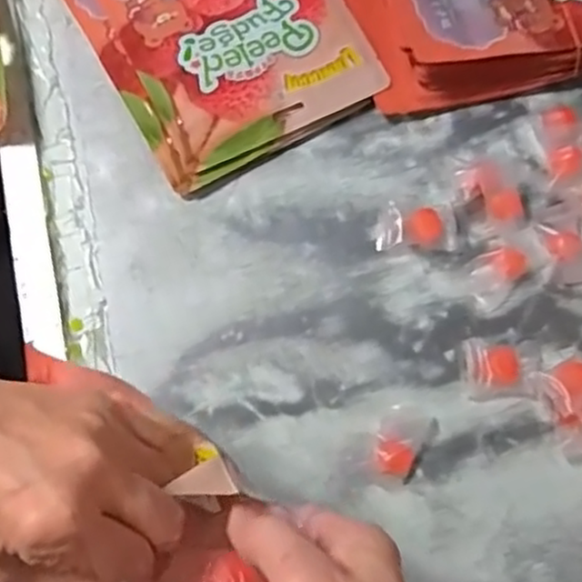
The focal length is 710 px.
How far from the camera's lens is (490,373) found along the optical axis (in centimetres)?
45.1

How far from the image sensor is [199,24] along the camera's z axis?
0.50 metres

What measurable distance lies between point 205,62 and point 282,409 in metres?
0.24

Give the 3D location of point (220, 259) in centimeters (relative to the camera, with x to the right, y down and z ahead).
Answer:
(-4.8, -2.1, 46.8)

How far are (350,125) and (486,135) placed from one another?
9.6 cm

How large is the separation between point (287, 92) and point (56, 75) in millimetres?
165

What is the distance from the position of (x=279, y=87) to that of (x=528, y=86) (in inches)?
7.00

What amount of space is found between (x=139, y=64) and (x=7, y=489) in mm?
337

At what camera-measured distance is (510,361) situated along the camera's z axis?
45.8cm

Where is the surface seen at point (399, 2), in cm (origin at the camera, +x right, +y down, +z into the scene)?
(7.1, -19.4, 47.5)

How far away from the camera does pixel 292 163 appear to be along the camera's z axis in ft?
1.61

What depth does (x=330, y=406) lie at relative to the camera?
44.8 cm

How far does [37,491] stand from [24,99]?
33.1 centimetres

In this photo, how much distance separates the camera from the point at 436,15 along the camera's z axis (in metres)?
0.48

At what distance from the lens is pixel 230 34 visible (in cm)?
49.4

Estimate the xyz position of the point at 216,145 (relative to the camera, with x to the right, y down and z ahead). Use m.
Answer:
(-0.051, -0.098, 0.472)

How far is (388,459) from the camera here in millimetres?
428

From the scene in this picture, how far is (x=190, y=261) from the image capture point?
1.526ft
